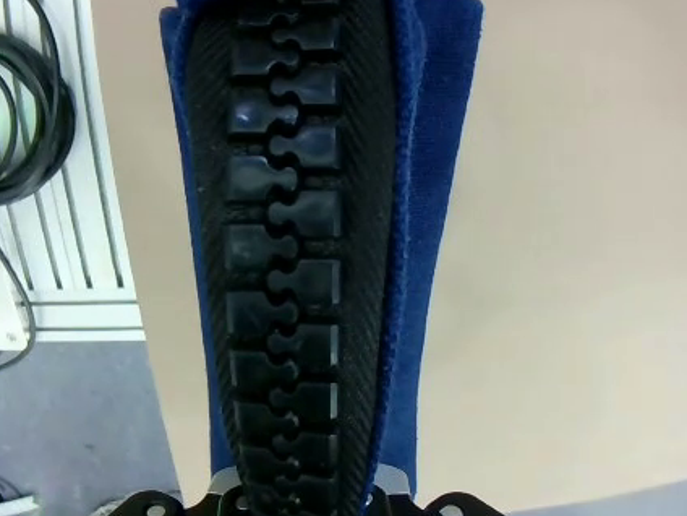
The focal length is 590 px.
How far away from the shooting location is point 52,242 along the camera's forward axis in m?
0.476

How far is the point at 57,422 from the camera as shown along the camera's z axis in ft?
5.220

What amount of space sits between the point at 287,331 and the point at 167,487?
1930mm

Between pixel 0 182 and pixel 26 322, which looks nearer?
pixel 0 182

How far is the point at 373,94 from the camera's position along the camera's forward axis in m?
0.066

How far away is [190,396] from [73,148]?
0.219 metres

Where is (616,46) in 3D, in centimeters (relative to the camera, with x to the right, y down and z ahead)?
(15.6, -11.9, 29.5)

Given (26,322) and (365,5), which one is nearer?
(365,5)

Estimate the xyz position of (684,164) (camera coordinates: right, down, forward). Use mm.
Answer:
(221, -60, 334)

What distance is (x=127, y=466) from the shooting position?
1699 mm

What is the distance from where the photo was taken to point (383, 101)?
67 millimetres

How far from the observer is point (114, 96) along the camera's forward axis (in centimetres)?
29.2

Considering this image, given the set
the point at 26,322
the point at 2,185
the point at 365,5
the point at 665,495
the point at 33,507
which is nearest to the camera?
the point at 365,5

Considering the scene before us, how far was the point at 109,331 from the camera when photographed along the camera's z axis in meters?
0.528

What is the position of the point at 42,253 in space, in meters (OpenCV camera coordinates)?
(-0.268, -0.004, 0.480)

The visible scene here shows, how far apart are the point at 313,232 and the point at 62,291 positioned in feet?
1.660

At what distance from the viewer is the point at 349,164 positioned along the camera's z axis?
2.59 inches

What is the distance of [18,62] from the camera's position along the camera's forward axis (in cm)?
37.9

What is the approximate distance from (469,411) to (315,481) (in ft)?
1.224

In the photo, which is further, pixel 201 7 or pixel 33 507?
pixel 33 507

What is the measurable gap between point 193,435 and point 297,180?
0.398 meters

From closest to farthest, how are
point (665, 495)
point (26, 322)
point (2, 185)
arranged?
point (2, 185)
point (26, 322)
point (665, 495)
